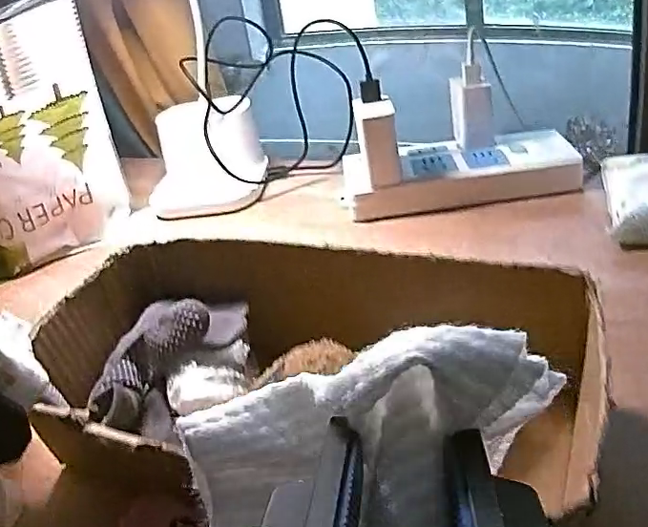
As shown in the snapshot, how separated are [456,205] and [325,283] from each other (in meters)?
0.184

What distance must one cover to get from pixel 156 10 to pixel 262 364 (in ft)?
1.177

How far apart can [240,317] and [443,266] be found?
103 millimetres

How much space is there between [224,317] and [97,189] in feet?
0.806

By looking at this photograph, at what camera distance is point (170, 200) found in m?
0.515

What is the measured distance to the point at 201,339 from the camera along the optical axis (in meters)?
0.281

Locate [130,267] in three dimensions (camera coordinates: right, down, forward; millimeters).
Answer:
(-116, 2, 337)

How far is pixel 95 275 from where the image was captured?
1.042 feet

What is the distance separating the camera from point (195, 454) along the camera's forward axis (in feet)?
0.408

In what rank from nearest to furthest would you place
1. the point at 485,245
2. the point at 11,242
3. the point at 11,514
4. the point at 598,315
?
the point at 598,315 → the point at 11,514 → the point at 485,245 → the point at 11,242

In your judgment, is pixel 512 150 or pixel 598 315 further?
pixel 512 150

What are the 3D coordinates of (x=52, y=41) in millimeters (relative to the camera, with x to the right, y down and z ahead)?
(-220, -174, 408)

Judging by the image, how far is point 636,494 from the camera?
21.3 cm

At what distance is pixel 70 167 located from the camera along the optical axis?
17.66 inches

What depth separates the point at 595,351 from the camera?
0.678 ft

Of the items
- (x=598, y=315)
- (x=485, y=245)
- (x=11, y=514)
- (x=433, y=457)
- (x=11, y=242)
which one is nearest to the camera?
(x=433, y=457)

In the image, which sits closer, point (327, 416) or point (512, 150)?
point (327, 416)

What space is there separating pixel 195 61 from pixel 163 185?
0.119 meters

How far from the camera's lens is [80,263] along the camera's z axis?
0.472 m

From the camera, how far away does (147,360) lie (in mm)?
296

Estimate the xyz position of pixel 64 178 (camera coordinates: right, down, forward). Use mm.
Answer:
(-216, -70, 449)

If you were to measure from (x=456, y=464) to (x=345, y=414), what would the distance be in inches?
1.03

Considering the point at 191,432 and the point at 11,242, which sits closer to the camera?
the point at 191,432
